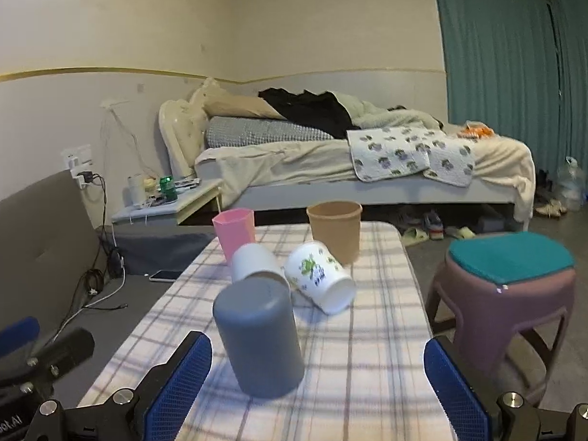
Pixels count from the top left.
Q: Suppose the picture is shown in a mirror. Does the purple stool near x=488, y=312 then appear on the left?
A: yes
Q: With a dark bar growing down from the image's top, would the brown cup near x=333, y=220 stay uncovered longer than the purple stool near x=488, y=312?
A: no
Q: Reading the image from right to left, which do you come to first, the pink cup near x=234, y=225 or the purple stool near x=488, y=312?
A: the purple stool
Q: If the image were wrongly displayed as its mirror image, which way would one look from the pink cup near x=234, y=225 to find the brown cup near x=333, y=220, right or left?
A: left
